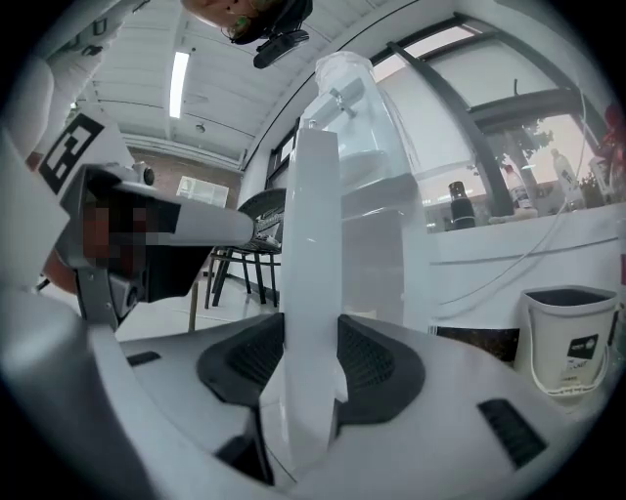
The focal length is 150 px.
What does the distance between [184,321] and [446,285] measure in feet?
3.339

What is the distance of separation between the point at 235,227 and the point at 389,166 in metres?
0.220

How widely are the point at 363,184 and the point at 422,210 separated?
9.9cm

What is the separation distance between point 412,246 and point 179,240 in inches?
10.29

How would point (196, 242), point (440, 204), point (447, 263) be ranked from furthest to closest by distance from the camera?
point (440, 204), point (447, 263), point (196, 242)

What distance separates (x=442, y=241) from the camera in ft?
1.173

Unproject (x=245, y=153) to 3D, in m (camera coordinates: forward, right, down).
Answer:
(2.966, -1.583, -2.104)

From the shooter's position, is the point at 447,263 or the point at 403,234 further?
the point at 447,263

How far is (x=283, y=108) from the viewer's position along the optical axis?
1817 mm

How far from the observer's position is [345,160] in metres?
0.219

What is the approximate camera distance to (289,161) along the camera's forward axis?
2036 mm

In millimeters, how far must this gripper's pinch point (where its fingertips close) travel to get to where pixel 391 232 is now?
188

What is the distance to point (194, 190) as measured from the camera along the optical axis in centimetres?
238.4

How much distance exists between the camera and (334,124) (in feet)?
1.153

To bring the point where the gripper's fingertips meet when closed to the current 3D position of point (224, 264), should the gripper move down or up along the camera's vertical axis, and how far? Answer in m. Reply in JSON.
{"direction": "down", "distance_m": 0.075}

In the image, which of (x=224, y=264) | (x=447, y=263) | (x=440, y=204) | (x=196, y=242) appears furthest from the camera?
(x=224, y=264)

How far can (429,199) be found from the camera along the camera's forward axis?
0.668 m

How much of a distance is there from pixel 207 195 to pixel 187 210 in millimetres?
3405

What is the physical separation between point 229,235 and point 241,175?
4.049 m

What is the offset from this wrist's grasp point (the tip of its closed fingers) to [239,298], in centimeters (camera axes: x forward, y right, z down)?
(101.7, -62.1, 41.3)

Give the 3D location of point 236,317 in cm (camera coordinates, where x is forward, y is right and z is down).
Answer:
(67.9, -40.9, 39.6)

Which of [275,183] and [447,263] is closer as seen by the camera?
[447,263]

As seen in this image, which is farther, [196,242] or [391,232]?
[391,232]

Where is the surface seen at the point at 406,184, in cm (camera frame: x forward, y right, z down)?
(19.0, 13.9, -8.9)

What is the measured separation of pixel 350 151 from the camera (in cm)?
29.0

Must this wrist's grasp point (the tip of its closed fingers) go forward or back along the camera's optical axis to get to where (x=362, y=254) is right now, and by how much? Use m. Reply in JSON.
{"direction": "forward", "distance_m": 0.152}

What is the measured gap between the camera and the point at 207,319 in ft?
1.905
